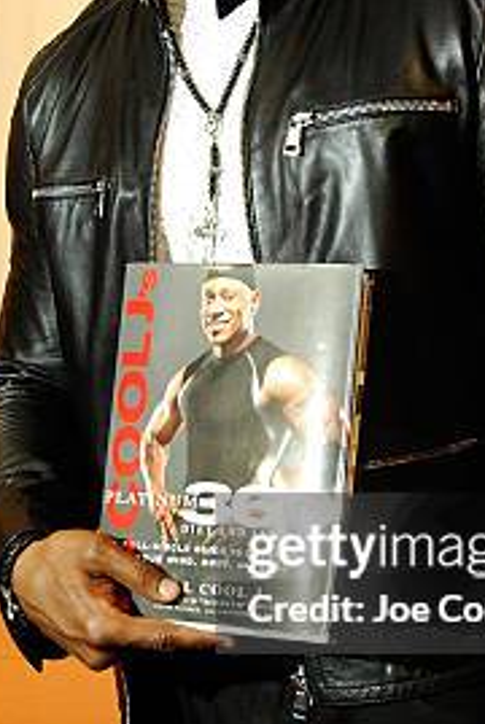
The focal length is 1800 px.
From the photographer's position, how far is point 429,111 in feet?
3.50

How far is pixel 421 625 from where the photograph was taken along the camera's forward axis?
112cm

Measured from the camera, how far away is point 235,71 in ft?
3.74

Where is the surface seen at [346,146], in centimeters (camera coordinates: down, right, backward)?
(-13, 6, -109)

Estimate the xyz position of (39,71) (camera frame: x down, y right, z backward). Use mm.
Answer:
(-206, -144, -1277)

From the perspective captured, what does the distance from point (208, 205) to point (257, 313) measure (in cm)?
11

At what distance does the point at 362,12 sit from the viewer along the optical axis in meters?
1.10

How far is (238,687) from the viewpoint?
3.82 ft

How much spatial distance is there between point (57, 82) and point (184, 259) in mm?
183

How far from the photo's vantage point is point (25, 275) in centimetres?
130

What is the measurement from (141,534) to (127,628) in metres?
0.06

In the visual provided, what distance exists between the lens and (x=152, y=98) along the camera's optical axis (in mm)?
1180

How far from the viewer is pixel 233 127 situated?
3.73 feet

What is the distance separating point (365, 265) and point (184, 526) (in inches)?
7.6

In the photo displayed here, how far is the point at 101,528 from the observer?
1150 millimetres

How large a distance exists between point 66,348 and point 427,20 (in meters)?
0.35

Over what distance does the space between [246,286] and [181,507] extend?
0.47 feet

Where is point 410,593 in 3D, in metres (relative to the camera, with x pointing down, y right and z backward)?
(0.14, 0.10, -1.12)
